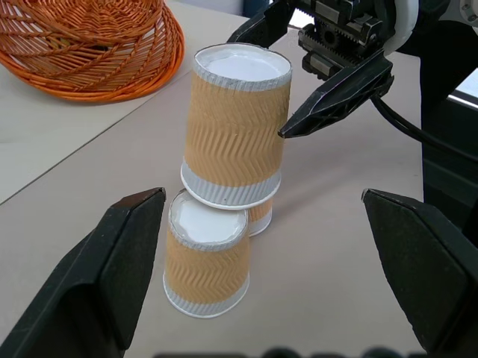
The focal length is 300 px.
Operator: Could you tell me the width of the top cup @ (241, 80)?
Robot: 5.1 cm
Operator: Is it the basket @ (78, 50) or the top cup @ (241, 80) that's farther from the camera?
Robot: The basket
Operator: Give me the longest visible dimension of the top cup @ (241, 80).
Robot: 9.9 cm
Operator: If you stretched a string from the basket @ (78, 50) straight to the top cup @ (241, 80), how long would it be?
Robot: 31.8 cm
